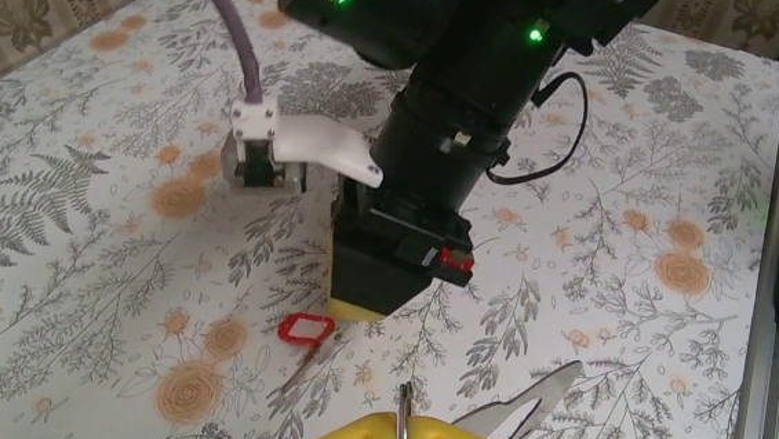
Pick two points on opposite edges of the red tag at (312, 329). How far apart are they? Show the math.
Real size ≈ 3.7 cm
Opposite edges: (277, 329), (332, 329)
Apparent size = 332 - 277 = 55 px
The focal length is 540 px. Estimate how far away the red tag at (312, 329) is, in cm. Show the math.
Depth = focal length · real size / apparent size = 540 · 3.7 / 55 = 36.3 cm
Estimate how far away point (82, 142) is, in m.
0.481
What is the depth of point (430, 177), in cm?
25.7
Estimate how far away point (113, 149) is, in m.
0.475
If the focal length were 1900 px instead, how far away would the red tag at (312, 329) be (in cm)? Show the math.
Depth = focal length · real size / apparent size = 1900 · 3.7 / 55 = 127.8 cm
